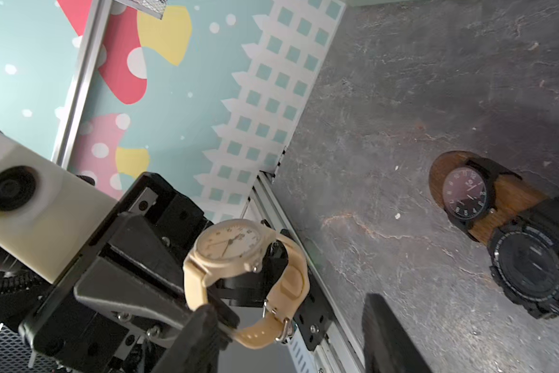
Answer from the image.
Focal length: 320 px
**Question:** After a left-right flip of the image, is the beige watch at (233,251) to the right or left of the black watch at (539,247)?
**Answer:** right

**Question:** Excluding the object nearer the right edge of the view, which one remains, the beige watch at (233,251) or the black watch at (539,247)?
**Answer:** the beige watch

